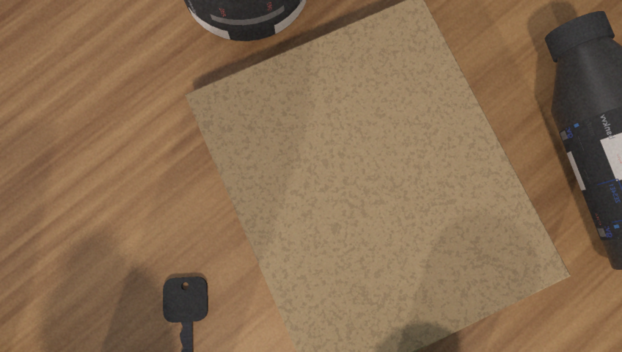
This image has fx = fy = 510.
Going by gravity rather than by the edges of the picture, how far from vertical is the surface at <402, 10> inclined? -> 90 degrees
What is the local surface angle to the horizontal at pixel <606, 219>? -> 81 degrees
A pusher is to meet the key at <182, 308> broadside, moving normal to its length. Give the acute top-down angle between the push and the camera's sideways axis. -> 6 degrees
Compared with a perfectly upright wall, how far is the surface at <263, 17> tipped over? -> 0 degrees
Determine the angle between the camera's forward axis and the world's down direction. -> 10 degrees
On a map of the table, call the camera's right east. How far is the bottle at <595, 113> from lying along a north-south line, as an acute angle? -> 19 degrees
